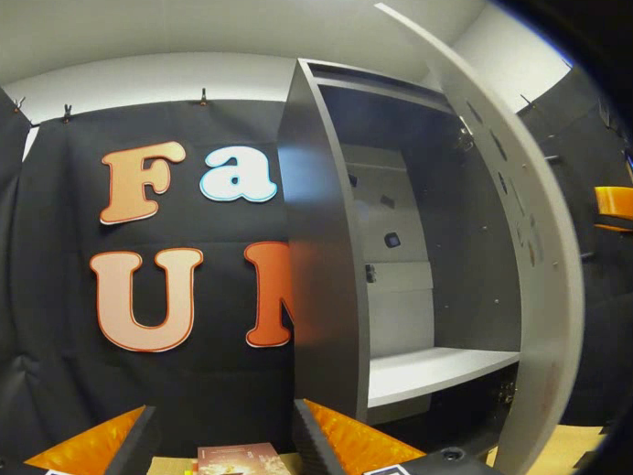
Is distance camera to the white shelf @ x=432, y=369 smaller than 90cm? yes
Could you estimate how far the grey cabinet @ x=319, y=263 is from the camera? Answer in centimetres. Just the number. 48.5
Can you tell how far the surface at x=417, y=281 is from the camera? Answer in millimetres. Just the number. 701
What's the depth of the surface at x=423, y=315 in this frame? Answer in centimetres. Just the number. 68.4
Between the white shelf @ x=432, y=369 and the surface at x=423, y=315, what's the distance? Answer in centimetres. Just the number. 27.4
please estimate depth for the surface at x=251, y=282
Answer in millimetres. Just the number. 717
